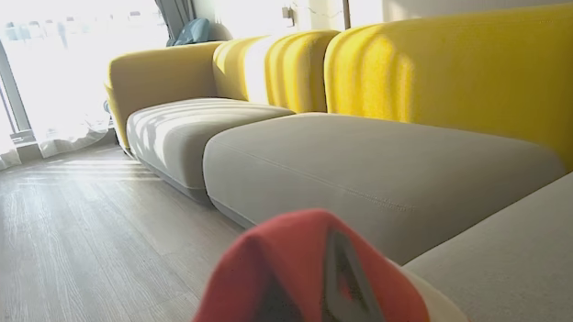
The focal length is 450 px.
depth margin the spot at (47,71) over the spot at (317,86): 1.59 metres
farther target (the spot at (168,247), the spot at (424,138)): the spot at (168,247)
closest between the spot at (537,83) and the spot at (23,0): the spot at (537,83)
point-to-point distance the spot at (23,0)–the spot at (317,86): 2.71 metres
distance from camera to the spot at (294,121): 1.71 metres
